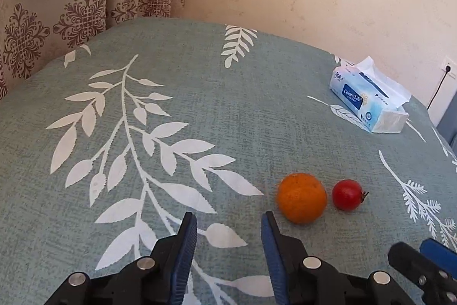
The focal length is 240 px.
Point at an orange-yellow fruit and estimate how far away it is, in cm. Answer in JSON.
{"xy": [302, 196], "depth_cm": 16.0}
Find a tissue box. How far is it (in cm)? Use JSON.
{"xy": [364, 96], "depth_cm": 30.0}
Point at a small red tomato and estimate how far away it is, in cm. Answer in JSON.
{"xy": [349, 195], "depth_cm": 18.2}
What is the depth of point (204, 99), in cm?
26.3
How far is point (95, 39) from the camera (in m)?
0.326
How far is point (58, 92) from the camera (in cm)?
21.4
